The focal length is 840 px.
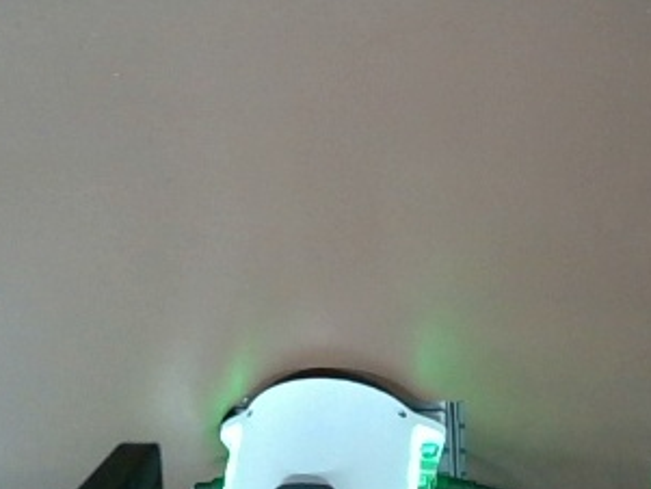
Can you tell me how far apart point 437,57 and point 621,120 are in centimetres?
11.7

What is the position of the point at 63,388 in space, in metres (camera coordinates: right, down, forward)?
(-0.213, 0.118, 0.750)

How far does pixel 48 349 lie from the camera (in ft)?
2.338

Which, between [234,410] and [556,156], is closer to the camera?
[556,156]

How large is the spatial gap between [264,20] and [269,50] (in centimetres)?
1.9

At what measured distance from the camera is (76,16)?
19.15 inches

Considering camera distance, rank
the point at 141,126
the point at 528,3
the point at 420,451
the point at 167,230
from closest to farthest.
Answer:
the point at 528,3, the point at 141,126, the point at 167,230, the point at 420,451

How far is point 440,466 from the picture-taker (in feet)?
2.486

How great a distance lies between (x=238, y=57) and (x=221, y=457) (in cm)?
43.0

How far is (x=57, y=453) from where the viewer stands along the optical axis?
32.48 inches

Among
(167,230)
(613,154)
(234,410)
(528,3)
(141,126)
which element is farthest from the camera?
(234,410)

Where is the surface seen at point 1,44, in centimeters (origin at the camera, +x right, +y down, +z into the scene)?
(-18.4, -11.6, 50.8)

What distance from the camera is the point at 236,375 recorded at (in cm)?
70.5

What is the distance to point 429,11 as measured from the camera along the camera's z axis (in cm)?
44.8

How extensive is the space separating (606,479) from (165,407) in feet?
1.296

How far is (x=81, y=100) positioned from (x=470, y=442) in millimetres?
428

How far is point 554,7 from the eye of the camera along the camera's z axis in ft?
1.418

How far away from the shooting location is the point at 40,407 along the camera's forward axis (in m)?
0.776

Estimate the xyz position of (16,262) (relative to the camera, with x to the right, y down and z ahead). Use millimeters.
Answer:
(-217, 11, 644)

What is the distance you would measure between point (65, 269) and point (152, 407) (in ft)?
0.555

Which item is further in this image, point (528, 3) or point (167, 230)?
point (167, 230)

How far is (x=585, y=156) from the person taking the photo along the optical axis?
1.636 ft

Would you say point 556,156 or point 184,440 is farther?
point 184,440
